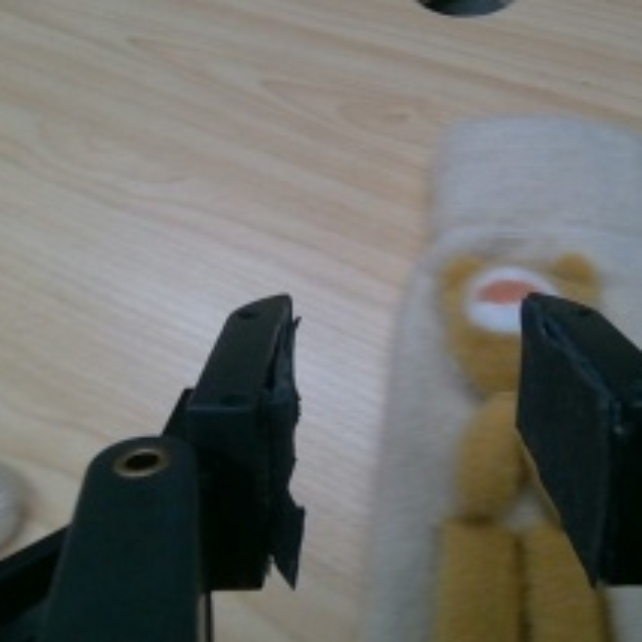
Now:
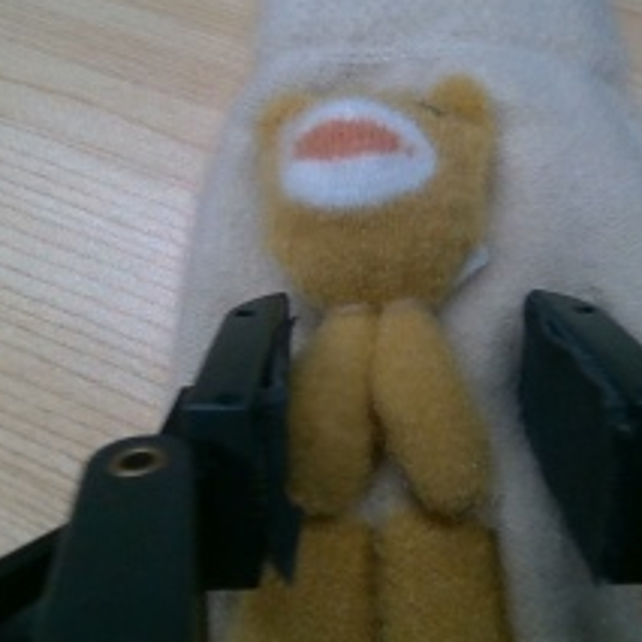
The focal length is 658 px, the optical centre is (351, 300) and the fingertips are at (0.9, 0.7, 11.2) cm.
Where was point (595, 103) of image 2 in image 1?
out of view
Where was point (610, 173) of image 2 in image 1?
out of view
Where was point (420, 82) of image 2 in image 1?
[547, 255]
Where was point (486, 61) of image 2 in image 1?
[591, 242]
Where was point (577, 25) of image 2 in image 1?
out of view
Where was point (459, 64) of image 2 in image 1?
[573, 243]
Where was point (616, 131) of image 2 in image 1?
out of view
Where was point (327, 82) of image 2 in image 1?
[484, 250]
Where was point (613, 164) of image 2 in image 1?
out of view
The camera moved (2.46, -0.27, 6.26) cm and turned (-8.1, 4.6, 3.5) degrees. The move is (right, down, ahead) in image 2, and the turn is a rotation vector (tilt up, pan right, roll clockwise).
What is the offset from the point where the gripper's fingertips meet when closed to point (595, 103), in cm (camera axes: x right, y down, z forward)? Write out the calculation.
In image 1: out of view, so can't triangulate
Estimated depth ≈ 12.5 cm
Right of the camera = (x - centre x) × depth / focal length = (595 - 351) × 12.5 / 658 = 4.6 cm
Down from the camera = (y - centre y) × depth / focal length = (103 - 300) × 12.5 / 658 = -3.7 cm
From the fingertips = (right, down, depth) - fingertips = (4.6, -3.7, 12.5) - (0.9, 0.7, 11.2) = (3.7, -4.4, 1.3) cm
Between the fingers? no
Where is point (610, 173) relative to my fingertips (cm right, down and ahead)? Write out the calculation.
In image 1: out of view, so can't triangulate
Estimated depth ≈ 11.2 cm
Right of the camera = (x - centre x) × depth / focal length = (610 - 351) × 11.2 / 658 = 4.4 cm
Down from the camera = (y - centre y) × depth / focal length = (173 - 300) × 11.2 / 658 = -2.2 cm
From the fingertips = (right, down, depth) - fingertips = (4.4, -2.2, 11.2) - (0.9, 0.7, 11.2) = (3.5, -2.9, 0.0) cm
Between the fingers? no
